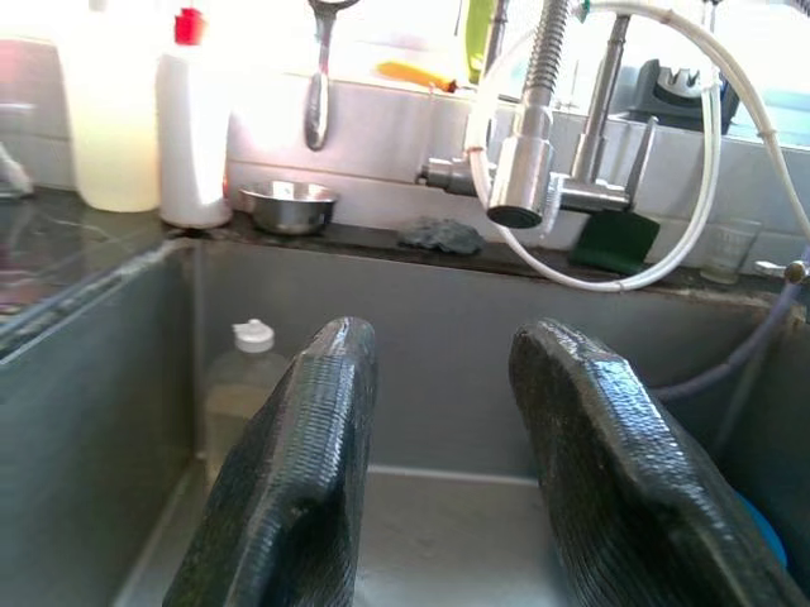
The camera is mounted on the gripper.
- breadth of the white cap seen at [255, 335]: 2.8 centimetres
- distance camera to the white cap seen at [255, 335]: 39.1 centimetres
